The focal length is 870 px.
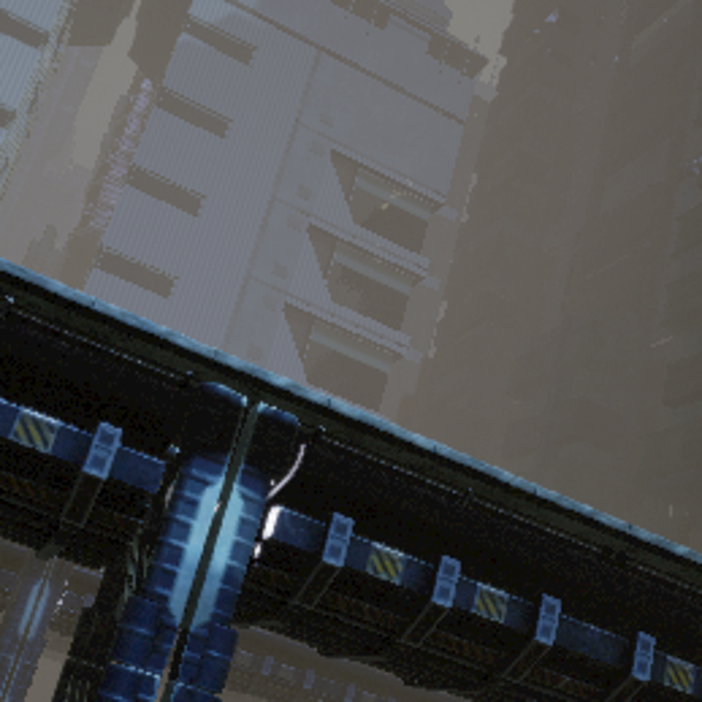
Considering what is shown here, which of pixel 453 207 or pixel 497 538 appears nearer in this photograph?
pixel 497 538

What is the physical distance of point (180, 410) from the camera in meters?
8.47

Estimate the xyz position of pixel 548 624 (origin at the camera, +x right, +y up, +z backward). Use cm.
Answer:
(213, -308, -977)

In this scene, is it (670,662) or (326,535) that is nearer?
(326,535)

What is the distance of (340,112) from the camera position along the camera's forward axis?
6316cm

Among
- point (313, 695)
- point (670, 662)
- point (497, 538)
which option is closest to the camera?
point (497, 538)

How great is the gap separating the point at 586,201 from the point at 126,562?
5929 centimetres

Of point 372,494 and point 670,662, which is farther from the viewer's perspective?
point 670,662

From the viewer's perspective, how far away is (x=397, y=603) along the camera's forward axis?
9.42 meters

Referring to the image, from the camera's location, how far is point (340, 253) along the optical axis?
6032cm

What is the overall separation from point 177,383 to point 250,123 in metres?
53.4

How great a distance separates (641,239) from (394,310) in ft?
49.8

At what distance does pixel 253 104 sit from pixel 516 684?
2144 inches

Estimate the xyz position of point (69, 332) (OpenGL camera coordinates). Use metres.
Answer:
(-2.96, 0.19, -8.77)

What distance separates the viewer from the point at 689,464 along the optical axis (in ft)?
128

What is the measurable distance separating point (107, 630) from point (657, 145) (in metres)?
56.6

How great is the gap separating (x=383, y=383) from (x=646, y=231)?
17.5m

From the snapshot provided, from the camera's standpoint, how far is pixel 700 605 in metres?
10.7

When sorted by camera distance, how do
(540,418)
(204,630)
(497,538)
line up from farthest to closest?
(540,418) → (497,538) → (204,630)

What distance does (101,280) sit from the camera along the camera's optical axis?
51298mm

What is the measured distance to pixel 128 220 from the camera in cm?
5336

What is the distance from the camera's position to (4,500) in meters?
8.25

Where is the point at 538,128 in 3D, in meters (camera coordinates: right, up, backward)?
(12.97, 15.76, -70.51)
